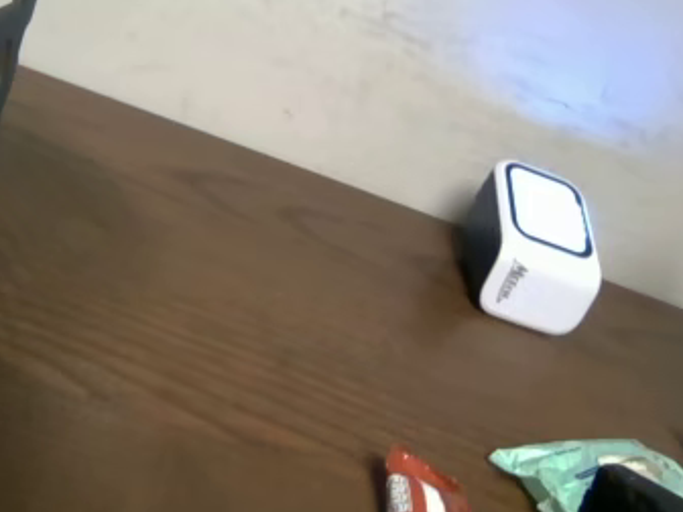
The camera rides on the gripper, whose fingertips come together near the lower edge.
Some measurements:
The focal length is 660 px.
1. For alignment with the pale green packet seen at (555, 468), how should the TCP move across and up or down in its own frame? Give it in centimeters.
It's 16.2 centimeters to the right and 18.4 centimeters down in the gripper's frame.
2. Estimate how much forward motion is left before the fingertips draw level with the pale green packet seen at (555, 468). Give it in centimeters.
It's 20.4 centimeters.
